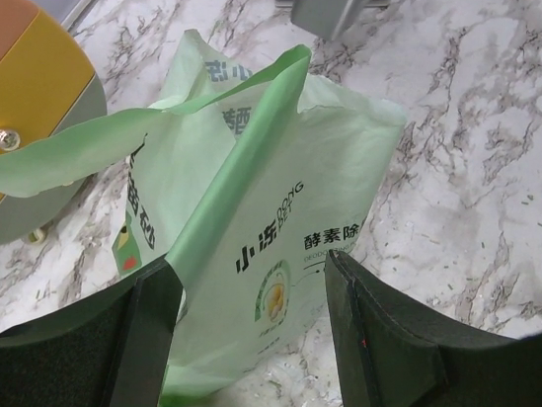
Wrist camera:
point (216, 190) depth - 143 mm
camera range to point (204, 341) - 196 mm
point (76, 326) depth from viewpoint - 75 mm
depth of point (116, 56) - 542 mm
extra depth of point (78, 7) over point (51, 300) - 158 mm
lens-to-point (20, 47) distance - 332 mm
